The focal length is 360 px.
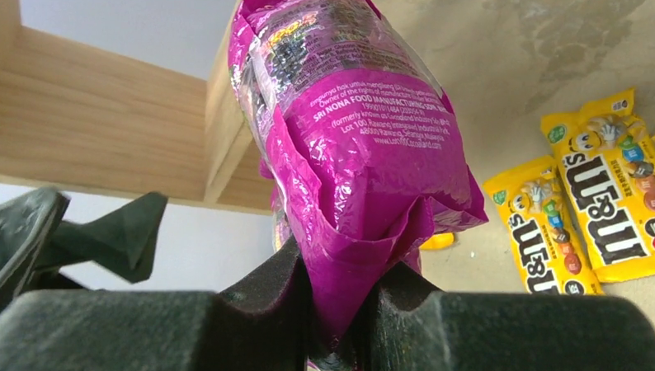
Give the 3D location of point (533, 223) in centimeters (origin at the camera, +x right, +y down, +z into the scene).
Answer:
(16.2, 3.0, 27.5)

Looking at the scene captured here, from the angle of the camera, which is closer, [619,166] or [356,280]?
[356,280]

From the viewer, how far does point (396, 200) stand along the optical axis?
81mm

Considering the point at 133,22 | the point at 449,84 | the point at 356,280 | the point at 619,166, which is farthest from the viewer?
the point at 133,22

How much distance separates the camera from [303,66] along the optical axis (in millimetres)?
102

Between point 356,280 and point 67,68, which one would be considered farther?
point 67,68

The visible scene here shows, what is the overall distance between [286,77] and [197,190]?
1.072 ft

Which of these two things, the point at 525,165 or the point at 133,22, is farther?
the point at 133,22

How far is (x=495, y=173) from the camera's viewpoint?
332 mm

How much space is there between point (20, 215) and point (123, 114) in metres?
0.247

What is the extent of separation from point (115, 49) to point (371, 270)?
0.749m

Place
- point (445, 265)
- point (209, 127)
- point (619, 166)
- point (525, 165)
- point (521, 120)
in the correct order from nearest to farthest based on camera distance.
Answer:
point (619, 166) → point (525, 165) → point (521, 120) → point (445, 265) → point (209, 127)

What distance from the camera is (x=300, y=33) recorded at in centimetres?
11.2

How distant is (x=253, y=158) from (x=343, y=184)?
396 mm

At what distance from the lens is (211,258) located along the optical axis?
2.335ft

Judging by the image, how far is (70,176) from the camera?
34.2 cm

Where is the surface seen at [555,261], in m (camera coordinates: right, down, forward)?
(0.169, 0.056, 0.256)

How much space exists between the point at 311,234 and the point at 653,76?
0.949 feet

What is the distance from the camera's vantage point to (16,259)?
187 millimetres

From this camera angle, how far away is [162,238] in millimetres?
670

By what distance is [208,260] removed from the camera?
708mm

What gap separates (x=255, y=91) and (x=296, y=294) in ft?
0.219

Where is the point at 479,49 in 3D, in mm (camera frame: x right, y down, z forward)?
(160, -143, 372)
